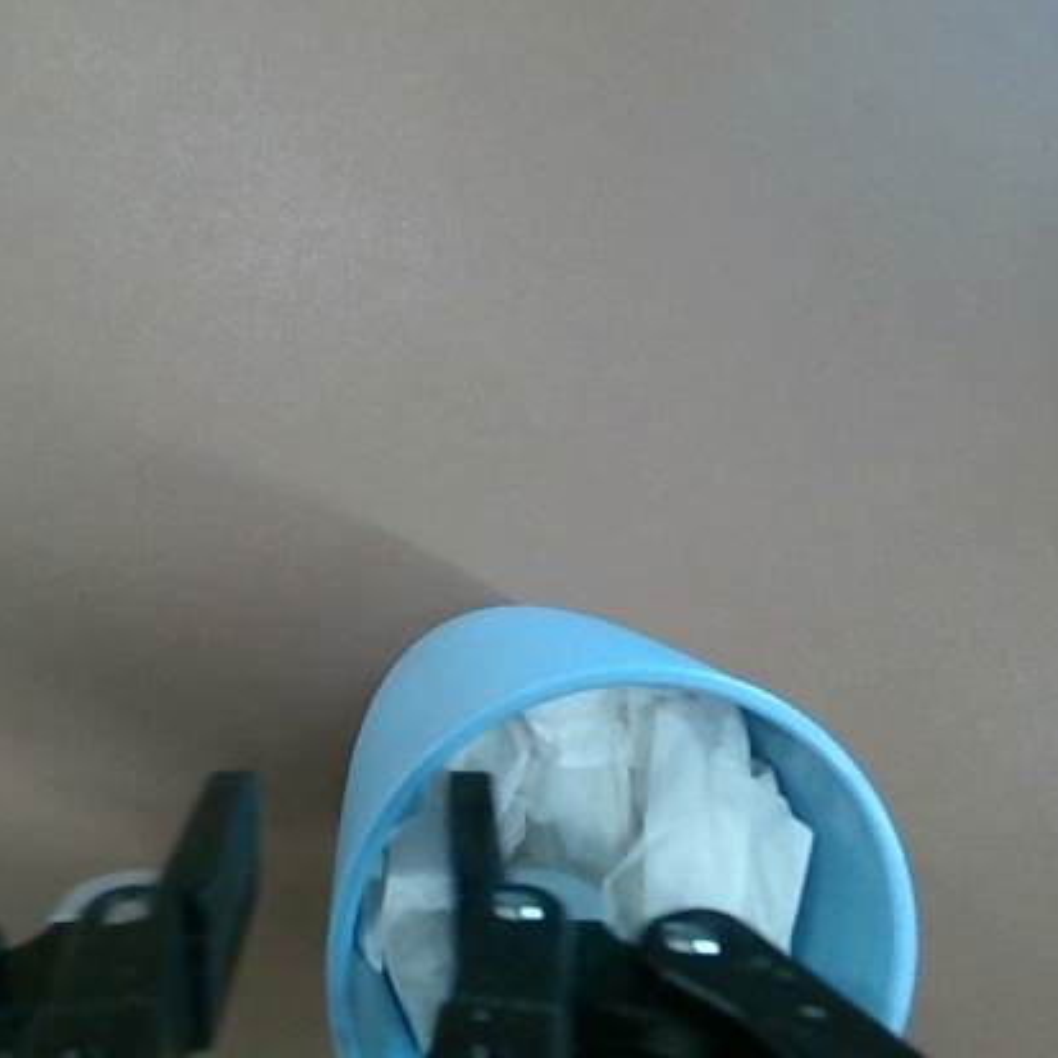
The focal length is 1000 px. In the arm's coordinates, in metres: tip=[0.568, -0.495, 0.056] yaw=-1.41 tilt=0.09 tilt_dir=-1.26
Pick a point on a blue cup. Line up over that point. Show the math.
Blue cup: at (854, 928)
Going straight down, the gripper lands at: (348, 829)
Gap right in the picture ~ 0.075 m
Gap up in the picture ~ -0.009 m
Picture right, in the arm's axes = (cos(yaw), sin(yaw)) = (cos(-1.41), sin(-1.41)) = (0.160, -0.987)
Picture up, in the arm's axes = (-sin(yaw), cos(yaw)) = (0.987, 0.160)
Move = gap right * picture right + gap up * picture up = 0.075 * (0.160, -0.987) + (-0.009) * (0.987, 0.160) = (0.003, -0.075) m
New position = tip + move = (0.568, -0.495) + (0.003, -0.075) = (0.571, -0.570) m
Distance to move = sqrt(0.003**2 + (-0.075)**2) = 0.075 m
Lined up before moving (within 0.02 m)? 0.075 >= 0.02, so no
